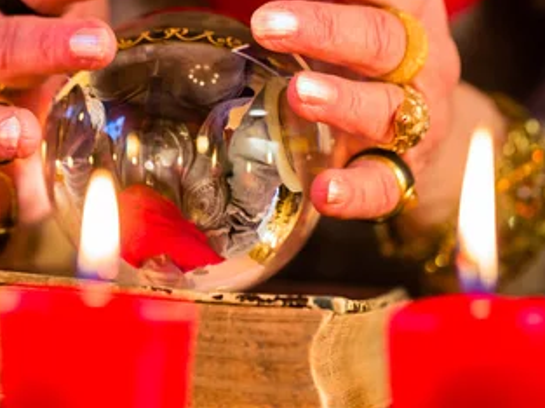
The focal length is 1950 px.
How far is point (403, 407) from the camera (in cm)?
51.6
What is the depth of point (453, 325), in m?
0.51
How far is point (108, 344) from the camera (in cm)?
49.7
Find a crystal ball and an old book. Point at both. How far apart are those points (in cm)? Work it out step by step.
Crystal ball: pixel (190, 154), depth ~ 60.2 cm
Old book: pixel (227, 365), depth ~ 57.5 cm
Difference across the image ~ 6.3 cm
Depth difference = 60.2 - 57.5 = 2.7 cm
Straight-line distance = sqrt(difference across the image**2 + depth difference**2) = sqrt(6.3**2 + 2.7**2) = 6.9 cm
